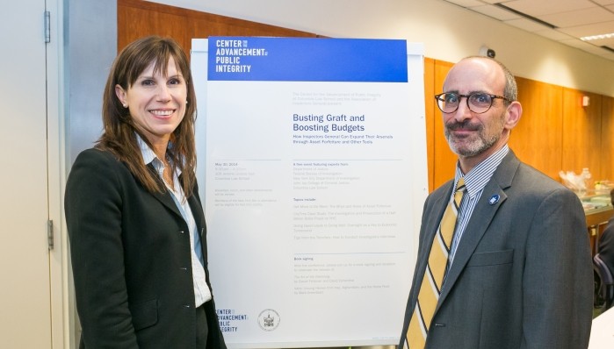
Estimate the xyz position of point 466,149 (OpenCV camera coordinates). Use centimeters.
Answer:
(44, -7, 143)

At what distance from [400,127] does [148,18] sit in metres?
1.64

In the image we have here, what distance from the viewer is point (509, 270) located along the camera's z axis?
4.14 ft

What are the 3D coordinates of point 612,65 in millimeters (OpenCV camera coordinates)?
(4744, -1697, 8172)

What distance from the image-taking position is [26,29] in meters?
2.50

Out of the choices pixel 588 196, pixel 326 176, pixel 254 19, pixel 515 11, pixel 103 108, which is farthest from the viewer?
pixel 588 196

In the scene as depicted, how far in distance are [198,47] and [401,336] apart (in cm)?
125

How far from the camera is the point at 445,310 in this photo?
1.36 m

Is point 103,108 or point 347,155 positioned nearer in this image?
point 103,108

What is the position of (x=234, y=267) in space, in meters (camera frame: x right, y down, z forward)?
(-0.26, 0.34, 1.89)

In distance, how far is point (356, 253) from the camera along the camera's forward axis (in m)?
1.94

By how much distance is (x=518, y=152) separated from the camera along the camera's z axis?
595 cm

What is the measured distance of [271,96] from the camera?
1956 millimetres

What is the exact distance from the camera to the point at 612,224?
3.59 metres

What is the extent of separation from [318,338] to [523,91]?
501 cm

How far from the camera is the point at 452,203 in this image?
1500 millimetres

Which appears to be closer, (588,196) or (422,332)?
(422,332)

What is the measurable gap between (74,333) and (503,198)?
223cm

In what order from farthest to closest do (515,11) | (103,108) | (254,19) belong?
(515,11) → (254,19) → (103,108)

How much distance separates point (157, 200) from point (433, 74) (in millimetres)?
3800

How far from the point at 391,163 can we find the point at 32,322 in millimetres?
1875

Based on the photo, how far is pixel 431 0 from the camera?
4.87 metres

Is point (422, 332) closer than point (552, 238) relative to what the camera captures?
No
